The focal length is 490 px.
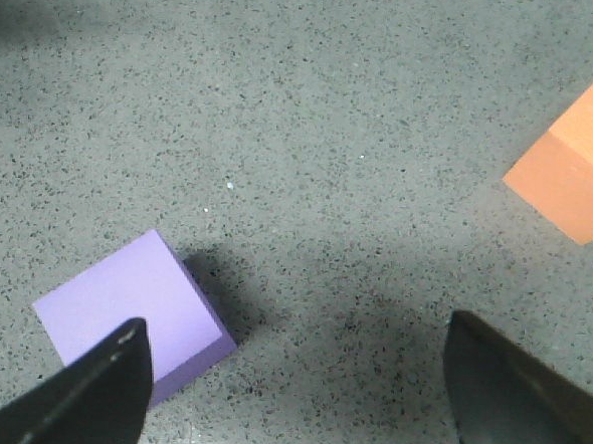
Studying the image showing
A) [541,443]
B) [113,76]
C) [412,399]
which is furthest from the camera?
[113,76]

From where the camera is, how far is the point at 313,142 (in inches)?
12.27

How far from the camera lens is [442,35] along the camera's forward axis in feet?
1.113

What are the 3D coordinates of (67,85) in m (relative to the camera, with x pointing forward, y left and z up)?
(0.322, 0.148, 0.088)

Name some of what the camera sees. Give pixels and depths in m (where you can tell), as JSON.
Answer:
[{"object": "purple cube", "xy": [131, 313]}, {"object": "orange cube", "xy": [579, 167], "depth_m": 0.249}]

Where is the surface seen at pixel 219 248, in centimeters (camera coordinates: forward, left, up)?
(28.9, 4.5, -1.6)

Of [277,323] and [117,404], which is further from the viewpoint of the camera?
[277,323]

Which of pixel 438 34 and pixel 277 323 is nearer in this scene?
pixel 277 323

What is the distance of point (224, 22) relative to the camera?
1.115ft

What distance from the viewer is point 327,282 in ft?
0.929

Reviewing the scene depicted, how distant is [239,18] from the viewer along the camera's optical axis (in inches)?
13.44

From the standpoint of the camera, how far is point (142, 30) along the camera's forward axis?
13.26 inches

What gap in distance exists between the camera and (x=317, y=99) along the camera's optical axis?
1.055 feet

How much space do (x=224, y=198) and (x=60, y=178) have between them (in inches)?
3.92

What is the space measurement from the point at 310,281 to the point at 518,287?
0.119 meters

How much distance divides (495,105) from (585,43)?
0.085 m

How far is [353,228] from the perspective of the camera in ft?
0.964

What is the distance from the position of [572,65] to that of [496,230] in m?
0.134
